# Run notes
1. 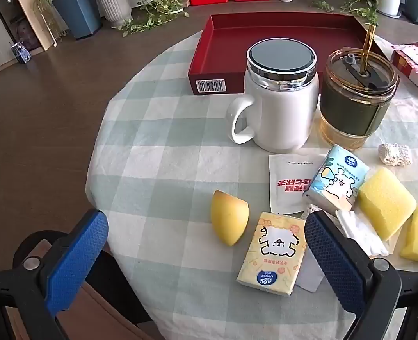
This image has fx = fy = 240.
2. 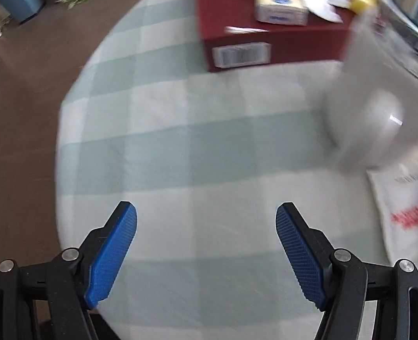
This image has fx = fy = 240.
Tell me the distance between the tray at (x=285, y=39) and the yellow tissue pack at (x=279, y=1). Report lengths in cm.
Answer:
7.1 centimetres.
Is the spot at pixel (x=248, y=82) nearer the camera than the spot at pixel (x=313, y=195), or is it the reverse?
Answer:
The spot at pixel (x=313, y=195).
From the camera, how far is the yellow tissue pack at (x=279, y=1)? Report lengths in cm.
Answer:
20.2 centimetres.
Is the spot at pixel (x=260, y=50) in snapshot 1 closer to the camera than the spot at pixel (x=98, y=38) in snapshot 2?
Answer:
Yes.
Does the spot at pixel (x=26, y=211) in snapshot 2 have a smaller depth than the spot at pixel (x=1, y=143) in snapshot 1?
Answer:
Yes.
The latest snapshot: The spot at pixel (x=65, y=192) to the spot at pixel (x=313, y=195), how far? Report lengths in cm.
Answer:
20.8 centimetres.
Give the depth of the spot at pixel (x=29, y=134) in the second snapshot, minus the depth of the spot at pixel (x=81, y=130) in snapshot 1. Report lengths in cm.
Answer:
-27.1 centimetres.
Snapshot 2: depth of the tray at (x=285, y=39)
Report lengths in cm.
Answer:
17.6 centimetres.
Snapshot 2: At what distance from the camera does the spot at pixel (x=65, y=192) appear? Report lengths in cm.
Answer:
19.2 centimetres.
